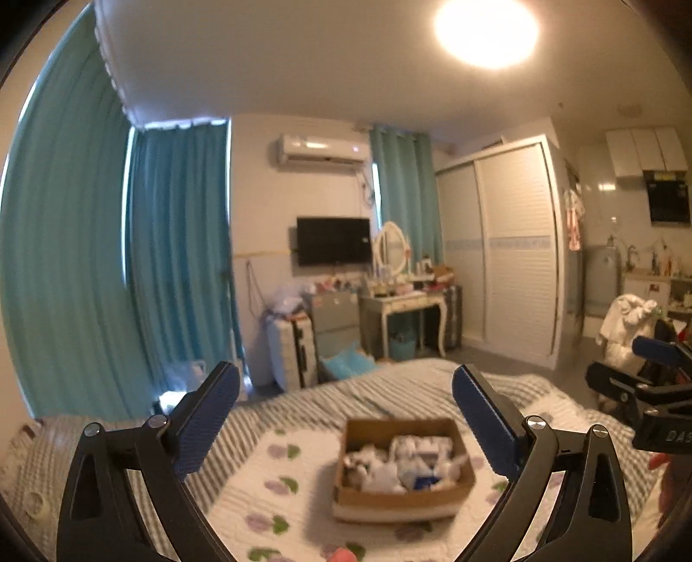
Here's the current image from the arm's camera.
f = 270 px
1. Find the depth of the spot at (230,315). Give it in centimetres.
208cm from the camera.
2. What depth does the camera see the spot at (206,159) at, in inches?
It's about 74in away.
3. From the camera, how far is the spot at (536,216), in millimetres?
The spot at (536,216) sits about 1797mm away.
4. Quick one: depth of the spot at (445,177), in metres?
Approximately 2.71m.
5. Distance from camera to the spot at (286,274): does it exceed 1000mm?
Yes.
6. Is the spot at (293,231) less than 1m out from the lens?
No.
